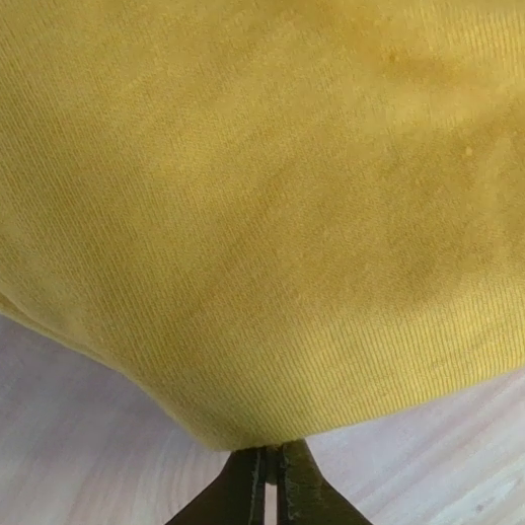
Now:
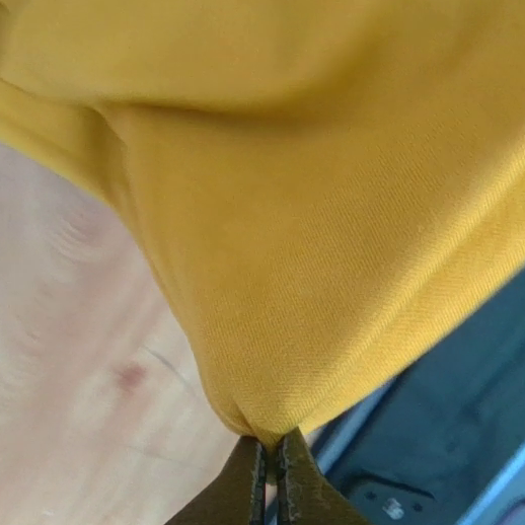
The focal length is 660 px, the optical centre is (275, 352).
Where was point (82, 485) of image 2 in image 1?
out of view
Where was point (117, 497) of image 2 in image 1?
out of view
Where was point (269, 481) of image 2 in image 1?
on the gripper
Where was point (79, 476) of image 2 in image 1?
out of view
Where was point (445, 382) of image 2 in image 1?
out of view
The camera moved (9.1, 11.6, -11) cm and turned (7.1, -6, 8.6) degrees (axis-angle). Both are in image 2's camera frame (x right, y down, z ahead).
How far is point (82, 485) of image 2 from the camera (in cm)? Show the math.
In image 1: out of view, so can't triangulate
Depth by eye ≈ 34.9 cm
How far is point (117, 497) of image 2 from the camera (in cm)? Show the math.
In image 1: out of view, so can't triangulate
Depth by eye ≈ 36.1 cm
